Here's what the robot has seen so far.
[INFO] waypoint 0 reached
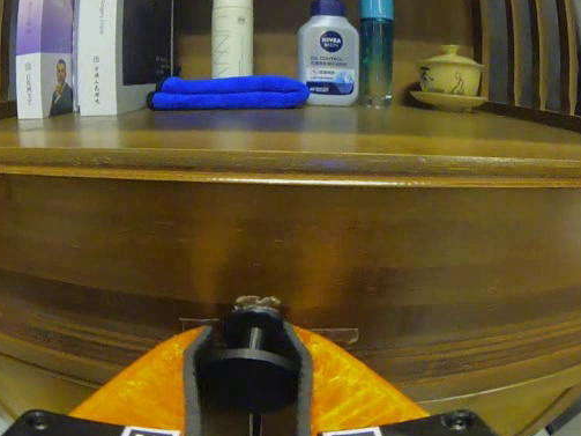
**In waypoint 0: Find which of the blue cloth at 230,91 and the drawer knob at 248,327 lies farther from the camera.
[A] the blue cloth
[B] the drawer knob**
A

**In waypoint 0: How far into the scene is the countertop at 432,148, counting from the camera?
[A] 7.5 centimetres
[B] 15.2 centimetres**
B

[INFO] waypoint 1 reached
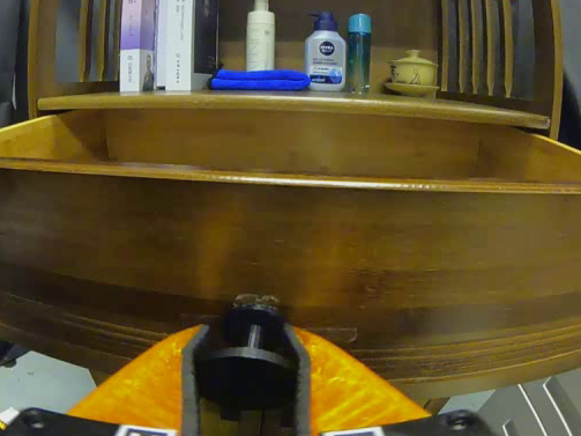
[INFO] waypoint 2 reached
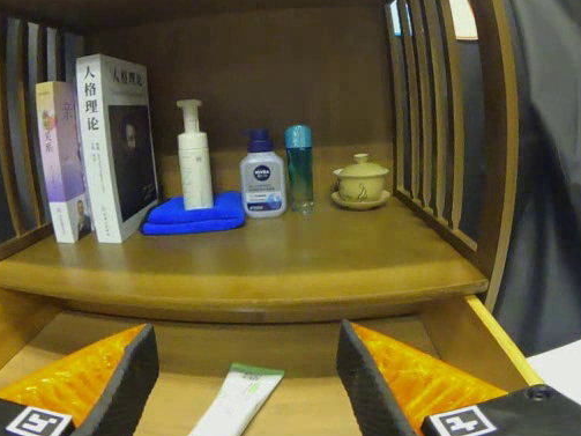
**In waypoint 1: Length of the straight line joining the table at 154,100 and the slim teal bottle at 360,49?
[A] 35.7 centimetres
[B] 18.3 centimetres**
A

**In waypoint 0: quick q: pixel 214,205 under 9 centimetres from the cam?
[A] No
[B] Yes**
A

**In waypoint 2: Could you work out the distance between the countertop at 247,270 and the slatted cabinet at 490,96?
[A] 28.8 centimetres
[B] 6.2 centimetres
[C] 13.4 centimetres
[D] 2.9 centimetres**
A

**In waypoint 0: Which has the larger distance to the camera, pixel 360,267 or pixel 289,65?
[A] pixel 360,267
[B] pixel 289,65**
B

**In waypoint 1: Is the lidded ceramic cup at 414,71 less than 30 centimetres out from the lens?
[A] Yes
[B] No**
B

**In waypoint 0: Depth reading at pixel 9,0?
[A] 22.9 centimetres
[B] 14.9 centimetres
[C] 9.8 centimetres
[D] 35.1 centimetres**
A

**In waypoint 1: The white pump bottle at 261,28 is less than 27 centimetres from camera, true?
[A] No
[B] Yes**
A

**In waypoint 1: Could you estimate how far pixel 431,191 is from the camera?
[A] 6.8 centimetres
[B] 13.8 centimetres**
B

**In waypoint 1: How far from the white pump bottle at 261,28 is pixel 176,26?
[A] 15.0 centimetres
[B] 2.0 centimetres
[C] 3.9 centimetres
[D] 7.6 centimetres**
A

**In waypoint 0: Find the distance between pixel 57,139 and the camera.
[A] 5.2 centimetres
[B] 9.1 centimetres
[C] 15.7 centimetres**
C

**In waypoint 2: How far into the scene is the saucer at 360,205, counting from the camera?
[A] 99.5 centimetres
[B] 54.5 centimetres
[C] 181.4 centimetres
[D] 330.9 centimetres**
B

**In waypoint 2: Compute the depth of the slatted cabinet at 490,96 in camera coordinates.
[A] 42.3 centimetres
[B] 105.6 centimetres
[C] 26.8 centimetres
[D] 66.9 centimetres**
C

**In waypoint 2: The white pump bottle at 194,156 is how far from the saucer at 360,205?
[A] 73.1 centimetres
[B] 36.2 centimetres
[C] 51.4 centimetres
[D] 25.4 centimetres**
D

